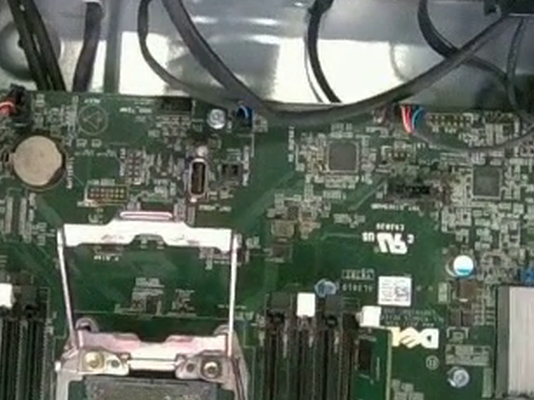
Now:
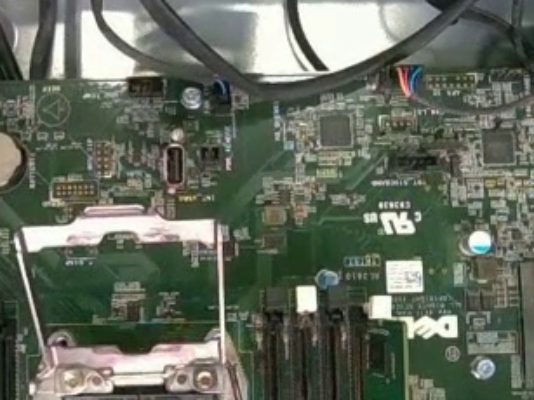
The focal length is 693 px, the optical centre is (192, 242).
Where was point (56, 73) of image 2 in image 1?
[96, 86]
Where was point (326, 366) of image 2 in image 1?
[319, 365]
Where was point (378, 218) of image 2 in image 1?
[375, 237]
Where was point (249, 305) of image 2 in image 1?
[255, 306]
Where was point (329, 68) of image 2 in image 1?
[341, 101]
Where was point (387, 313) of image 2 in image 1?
[375, 322]
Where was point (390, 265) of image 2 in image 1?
[382, 280]
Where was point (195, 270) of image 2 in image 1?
[209, 272]
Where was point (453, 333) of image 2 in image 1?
[434, 344]
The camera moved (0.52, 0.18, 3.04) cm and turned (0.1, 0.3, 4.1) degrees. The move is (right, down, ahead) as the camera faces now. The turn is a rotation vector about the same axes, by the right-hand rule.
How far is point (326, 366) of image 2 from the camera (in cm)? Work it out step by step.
In image 1: (319, 365)
Lens distortion: small
With the camera's turn undone = (319, 365) rotated by (-0.1, -0.3, -4.1) degrees = (324, 357)
Disparity in y = 357 - 366 = -9 px, too small to triangulate
Estimated depth ≈ 23.8 cm
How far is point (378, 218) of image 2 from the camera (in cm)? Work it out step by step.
In image 1: (375, 237)
Lens distortion: small
With the camera's turn undone = (375, 237) rotated by (-0.1, -0.3, -4.1) degrees = (370, 225)
Disparity in x = 370 - 378 = -8 px, too small to triangulate
Estimated depth ≈ 24.6 cm
